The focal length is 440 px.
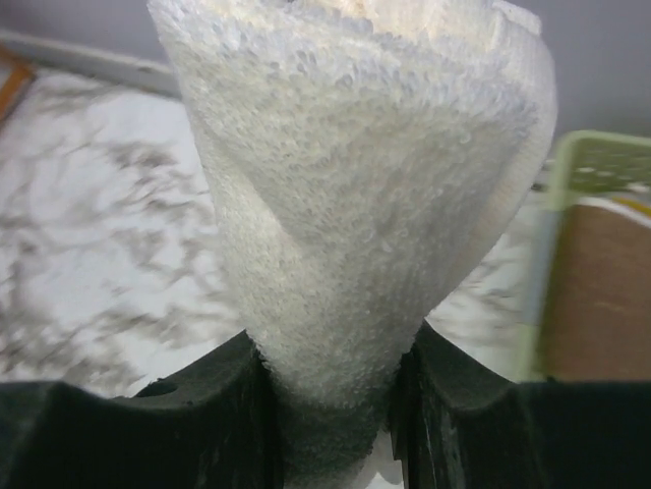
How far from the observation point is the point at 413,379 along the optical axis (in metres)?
0.077

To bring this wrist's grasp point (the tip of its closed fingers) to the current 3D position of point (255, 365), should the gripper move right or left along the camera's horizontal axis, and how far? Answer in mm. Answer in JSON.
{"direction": "left", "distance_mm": 20}

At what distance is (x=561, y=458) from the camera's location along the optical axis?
2.9cm

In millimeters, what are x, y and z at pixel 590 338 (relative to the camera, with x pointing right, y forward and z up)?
(177, 279, -63)

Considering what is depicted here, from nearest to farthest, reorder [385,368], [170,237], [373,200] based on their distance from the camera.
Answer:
1. [373,200]
2. [385,368]
3. [170,237]

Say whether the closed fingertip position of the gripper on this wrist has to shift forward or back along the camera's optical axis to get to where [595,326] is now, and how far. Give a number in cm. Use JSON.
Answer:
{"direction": "forward", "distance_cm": 13.0}

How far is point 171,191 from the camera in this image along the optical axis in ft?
1.608

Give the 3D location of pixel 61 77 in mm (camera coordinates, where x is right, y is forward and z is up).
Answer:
(-336, 591, 213)

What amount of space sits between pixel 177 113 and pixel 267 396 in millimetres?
490

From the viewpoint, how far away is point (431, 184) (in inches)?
2.41

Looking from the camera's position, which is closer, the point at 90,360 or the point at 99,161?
the point at 90,360

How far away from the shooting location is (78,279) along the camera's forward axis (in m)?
0.493

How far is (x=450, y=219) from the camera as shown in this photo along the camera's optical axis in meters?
0.067

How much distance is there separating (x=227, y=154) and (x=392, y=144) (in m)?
0.025

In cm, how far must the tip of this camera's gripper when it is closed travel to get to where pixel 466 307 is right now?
24.7

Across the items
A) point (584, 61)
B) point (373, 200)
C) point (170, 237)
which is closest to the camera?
point (373, 200)

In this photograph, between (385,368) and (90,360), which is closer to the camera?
(385,368)

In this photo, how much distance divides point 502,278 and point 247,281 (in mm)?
328

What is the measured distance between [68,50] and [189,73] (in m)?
0.653

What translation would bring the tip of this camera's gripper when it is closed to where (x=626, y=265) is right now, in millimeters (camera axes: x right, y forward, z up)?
(199, 134, 5)

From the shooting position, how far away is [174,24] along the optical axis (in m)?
0.062

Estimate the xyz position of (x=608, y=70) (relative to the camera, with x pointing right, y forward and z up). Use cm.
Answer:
(18.2, 26.7, 11.2)

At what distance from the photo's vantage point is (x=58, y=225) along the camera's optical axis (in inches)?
20.57

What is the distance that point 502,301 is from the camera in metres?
0.358

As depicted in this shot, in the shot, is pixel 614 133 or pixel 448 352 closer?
pixel 448 352

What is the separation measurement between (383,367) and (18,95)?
688 millimetres

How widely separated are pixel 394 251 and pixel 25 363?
21.21 inches
